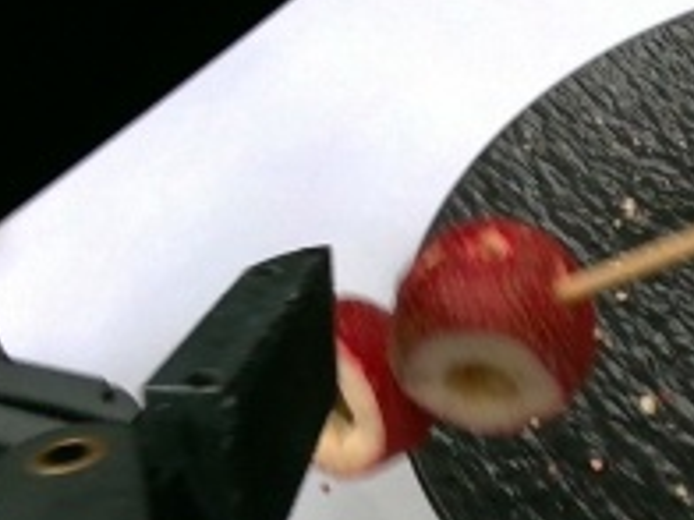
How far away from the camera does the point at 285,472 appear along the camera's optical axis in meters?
0.083

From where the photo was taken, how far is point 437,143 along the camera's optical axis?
31.9 cm

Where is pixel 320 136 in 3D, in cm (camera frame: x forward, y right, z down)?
(38.2, -1.1, -6.0)

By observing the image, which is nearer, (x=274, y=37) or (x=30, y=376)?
(x=30, y=376)

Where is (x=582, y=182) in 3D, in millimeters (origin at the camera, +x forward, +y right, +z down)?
(232, 73, -25)

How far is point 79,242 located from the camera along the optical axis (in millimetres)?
452

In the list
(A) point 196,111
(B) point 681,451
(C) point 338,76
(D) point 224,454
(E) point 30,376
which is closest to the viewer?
(D) point 224,454

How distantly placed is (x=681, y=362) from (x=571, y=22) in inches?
7.76

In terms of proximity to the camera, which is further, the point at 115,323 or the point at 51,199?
the point at 51,199

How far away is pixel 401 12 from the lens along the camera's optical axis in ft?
1.402

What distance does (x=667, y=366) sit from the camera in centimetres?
17.7

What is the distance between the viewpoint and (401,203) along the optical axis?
0.999 ft

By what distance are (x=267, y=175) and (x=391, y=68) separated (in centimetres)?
8.1

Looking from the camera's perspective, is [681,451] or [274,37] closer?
[681,451]

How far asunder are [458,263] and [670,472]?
10.0 centimetres

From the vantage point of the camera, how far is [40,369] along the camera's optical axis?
0.634 feet

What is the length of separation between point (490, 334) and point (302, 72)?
379mm

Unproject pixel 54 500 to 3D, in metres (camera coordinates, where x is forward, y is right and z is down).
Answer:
(0.067, -0.023, 0.019)

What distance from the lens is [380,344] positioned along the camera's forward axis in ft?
0.404

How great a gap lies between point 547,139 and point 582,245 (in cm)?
4.5

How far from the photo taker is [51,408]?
186mm

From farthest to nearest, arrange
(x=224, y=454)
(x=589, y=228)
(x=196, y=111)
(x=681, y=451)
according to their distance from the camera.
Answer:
(x=196, y=111) → (x=589, y=228) → (x=681, y=451) → (x=224, y=454)

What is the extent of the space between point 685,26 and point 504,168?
0.253 feet
